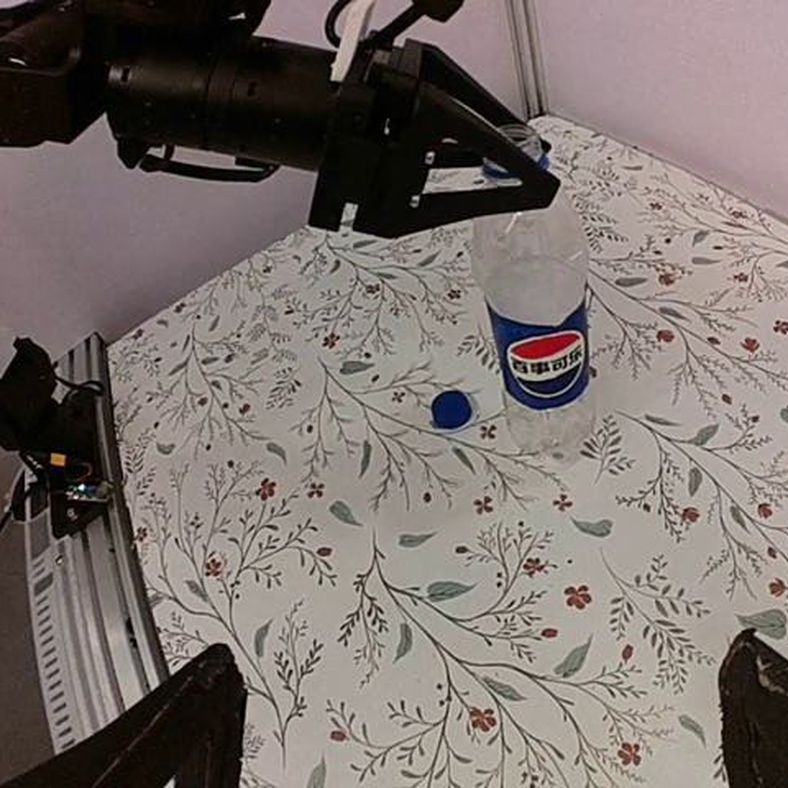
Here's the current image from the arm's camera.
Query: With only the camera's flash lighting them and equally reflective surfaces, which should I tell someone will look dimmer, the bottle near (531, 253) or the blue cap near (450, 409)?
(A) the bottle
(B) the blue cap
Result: B
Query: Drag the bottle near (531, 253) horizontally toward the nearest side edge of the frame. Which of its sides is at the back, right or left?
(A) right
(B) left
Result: B
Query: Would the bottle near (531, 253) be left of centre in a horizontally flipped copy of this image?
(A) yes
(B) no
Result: A
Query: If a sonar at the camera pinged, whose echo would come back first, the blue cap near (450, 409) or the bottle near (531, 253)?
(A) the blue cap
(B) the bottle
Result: B
